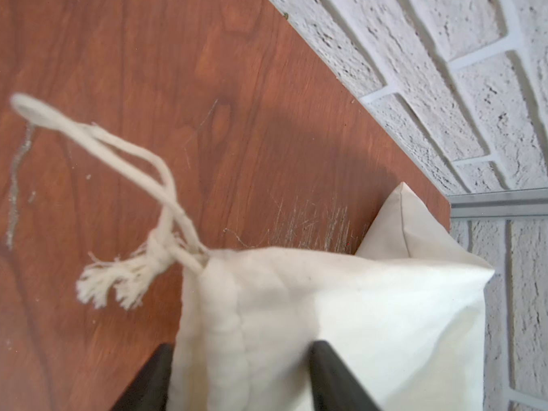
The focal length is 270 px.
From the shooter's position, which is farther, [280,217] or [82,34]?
[280,217]

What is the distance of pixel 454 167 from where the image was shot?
1.336 feet

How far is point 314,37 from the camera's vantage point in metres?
0.253

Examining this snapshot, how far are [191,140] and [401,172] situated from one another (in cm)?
27.5

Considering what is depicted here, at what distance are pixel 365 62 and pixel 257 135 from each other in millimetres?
152

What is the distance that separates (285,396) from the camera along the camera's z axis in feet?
0.296

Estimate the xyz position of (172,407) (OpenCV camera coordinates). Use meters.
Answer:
(-0.029, 0.054, 0.075)

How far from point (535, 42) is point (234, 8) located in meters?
0.239

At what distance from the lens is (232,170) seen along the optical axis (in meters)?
0.174

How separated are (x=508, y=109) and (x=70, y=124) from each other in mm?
383

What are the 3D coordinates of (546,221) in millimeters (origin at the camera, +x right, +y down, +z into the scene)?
(372, 21, 416)

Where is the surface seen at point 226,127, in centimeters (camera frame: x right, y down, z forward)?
(-3.2, -4.7, 17.3)

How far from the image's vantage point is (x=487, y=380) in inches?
15.77

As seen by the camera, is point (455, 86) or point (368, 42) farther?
point (455, 86)

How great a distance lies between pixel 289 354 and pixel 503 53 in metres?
0.295

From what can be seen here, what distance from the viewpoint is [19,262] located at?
0.098m

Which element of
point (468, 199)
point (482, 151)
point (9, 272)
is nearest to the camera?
point (9, 272)

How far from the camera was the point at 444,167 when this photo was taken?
1.348 ft

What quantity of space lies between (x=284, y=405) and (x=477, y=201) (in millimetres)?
487

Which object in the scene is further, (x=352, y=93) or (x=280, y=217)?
(x=352, y=93)

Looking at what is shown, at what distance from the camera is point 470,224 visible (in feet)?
1.548

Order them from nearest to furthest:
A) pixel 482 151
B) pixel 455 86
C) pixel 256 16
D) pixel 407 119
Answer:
pixel 256 16 → pixel 455 86 → pixel 407 119 → pixel 482 151

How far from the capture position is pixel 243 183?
0.589ft
